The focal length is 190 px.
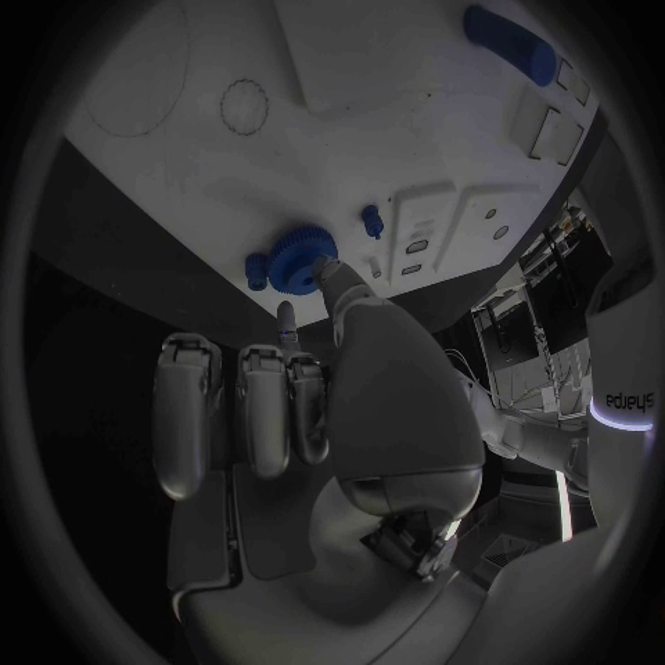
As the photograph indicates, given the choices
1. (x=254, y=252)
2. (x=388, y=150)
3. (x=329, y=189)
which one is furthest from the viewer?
(x=254, y=252)

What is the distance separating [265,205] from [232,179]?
0.027 meters

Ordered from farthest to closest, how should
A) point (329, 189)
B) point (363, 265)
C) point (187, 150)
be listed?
1. point (363, 265)
2. point (329, 189)
3. point (187, 150)

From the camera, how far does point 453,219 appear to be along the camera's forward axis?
140mm

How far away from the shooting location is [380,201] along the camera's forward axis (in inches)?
4.89

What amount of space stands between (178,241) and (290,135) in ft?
0.344

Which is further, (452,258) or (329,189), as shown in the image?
(452,258)

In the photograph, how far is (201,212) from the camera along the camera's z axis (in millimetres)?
98

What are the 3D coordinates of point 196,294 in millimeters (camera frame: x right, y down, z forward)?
(-138, -31, 168)

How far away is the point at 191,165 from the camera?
0.072 m

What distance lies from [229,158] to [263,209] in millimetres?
38

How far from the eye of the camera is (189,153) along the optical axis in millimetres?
66

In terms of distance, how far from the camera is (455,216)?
0.449ft

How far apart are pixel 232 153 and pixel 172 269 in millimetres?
108

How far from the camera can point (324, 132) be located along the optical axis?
7.8 centimetres

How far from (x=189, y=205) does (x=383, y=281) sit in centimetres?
20.7

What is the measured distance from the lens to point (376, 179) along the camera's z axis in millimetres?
108

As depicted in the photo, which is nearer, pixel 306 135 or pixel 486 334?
pixel 306 135

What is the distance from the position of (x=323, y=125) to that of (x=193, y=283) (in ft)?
0.519

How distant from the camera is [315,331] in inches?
12.98

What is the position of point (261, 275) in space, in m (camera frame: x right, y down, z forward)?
(-0.054, -0.037, 0.145)

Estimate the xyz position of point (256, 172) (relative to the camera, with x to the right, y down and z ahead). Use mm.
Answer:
(-41, -73, 89)

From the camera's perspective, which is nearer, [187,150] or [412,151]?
[187,150]
